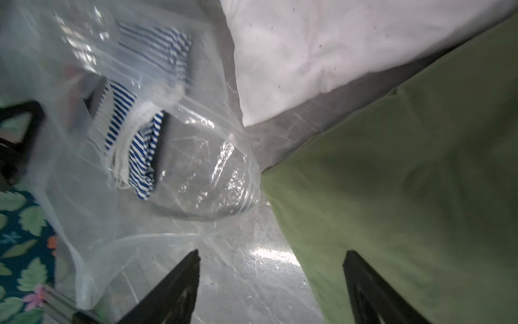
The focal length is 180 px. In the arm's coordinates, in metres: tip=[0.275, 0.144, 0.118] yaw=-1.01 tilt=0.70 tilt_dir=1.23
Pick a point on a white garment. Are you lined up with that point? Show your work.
White garment: at (308, 45)
Spot straight below the gripper: (311, 218)
Error right in the image ≈ 0.006 m
Error up in the image ≈ 0.153 m
Image right, in the arm's axes = (cos(yaw), sin(yaw)) = (cos(-1.01), sin(-1.01)) = (0.532, -0.847)
Image up, in the arm's axes = (-sin(yaw), cos(yaw)) = (0.847, 0.532)
Move = error right × image right + error up × image up = 0.006 × (0.532, -0.847) + 0.153 × (0.847, 0.532) = (0.133, 0.076) m
Goal = tip + move = (0.275, 0.144) + (0.133, 0.076) = (0.408, 0.220) m
Distance to move = √(0.133² + 0.076²) = 0.153 m
Lined up (within 0.02 m)? 0.153 ≥ 0.02, so no
